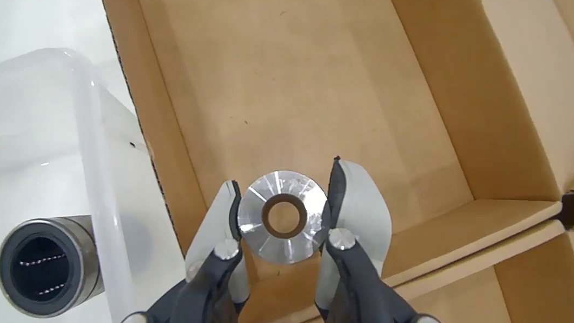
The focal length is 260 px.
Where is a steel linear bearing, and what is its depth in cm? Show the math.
Location: (47, 265)
Endpoints: (38, 219), (57, 315)
Size in pixels = sqrt((57 - 38)^2 + (315 - 219)^2) = 98 px
True size ≈ 4.9 cm
Distance from the camera = focal length * true size / size in pixels = 260 * 4.9 / 98 = 13.0 cm
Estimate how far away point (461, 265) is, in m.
0.134
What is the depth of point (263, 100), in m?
0.205
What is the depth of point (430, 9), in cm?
18.0
